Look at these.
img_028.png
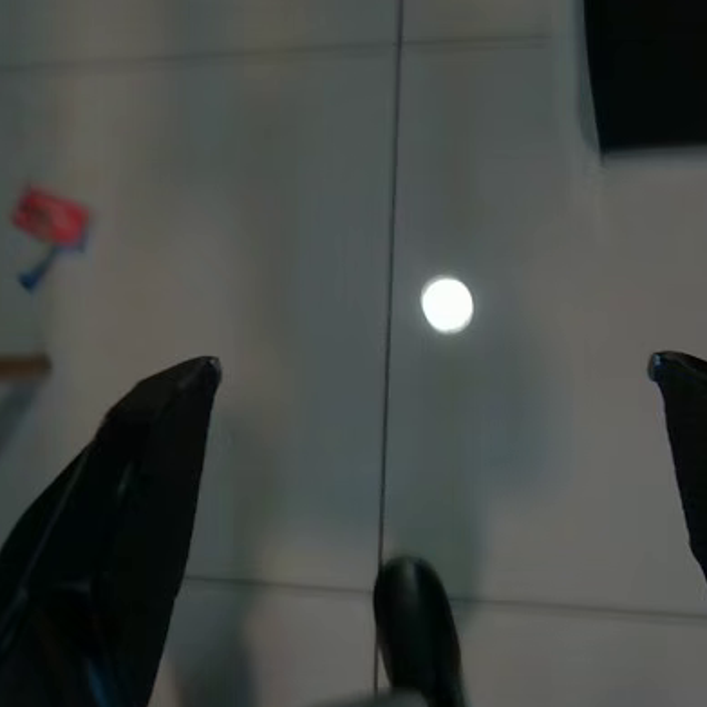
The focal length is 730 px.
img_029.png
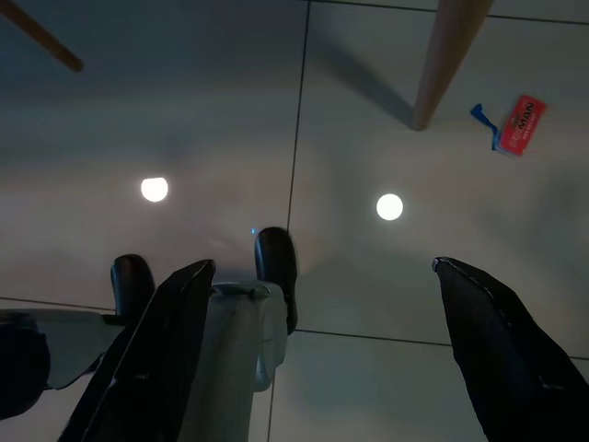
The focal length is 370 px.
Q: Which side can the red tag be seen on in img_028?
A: left
